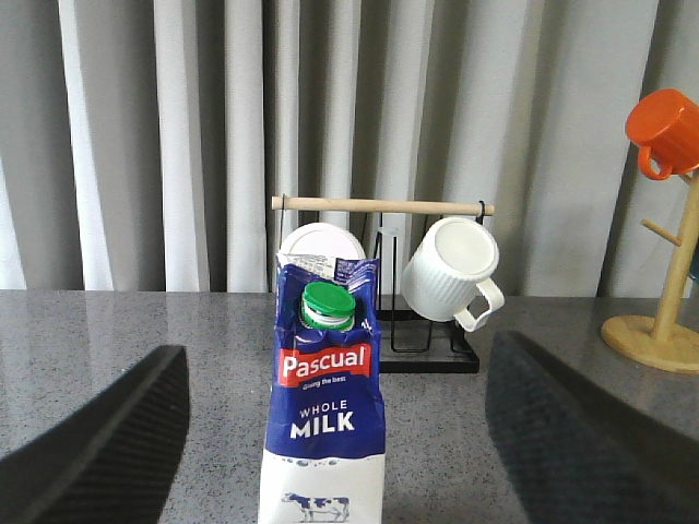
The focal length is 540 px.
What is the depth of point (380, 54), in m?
0.688
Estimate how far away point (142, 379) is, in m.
0.098
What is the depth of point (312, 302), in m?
0.291
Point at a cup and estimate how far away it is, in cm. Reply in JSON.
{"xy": [452, 264], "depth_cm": 52.9}
